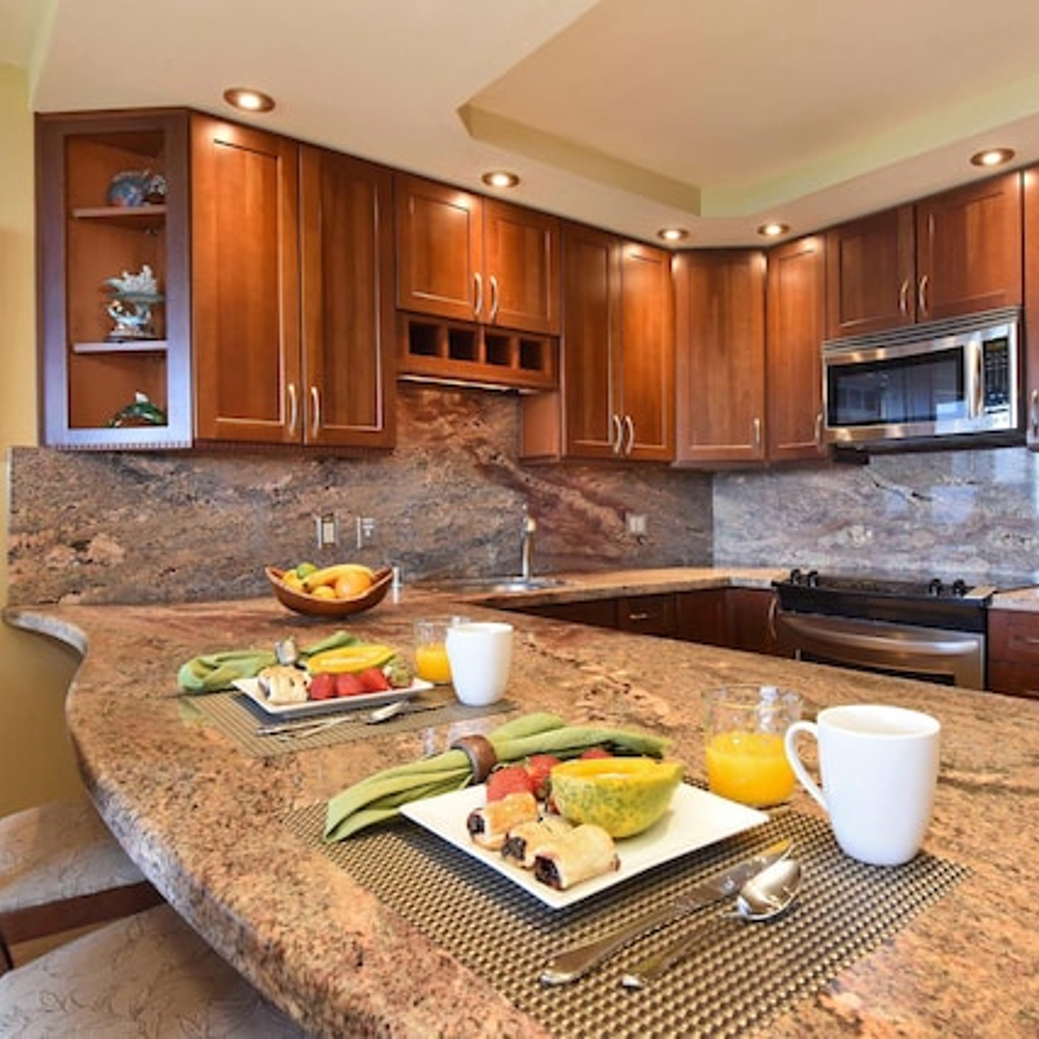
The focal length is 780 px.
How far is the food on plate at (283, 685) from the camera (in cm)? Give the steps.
Endpoints: (258, 683), (308, 683)
Real size ≈ 7.1 cm
Size in pixels = 308 - 258 = 50 px
Depth = focal length × real size / size in pixels = 780 × 7.1 / 50 = 110.8 cm
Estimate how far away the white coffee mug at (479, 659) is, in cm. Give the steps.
Endpoints: (479, 621), (479, 707)
Real size ≈ 12.4 cm
Size in pixels = 707 - 621 = 86 px
Depth = focal length × real size / size in pixels = 780 × 12.4 / 86 = 112.5 cm
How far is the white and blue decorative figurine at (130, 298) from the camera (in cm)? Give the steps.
Endpoints: (144, 264), (144, 340)
Real size ≈ 23.0 cm
Size in pixels = 340 - 264 = 76 px
Depth = focal length × real size / size in pixels = 780 × 23.0 / 76 = 236.1 cm
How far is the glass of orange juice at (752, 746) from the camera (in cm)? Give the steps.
Endpoints: (756, 685), (756, 808)
Real size ≈ 12.2 cm
Size in pixels = 808 - 685 = 123 px
Depth = focal length × real size / size in pixels = 780 × 12.2 / 123 = 77.4 cm
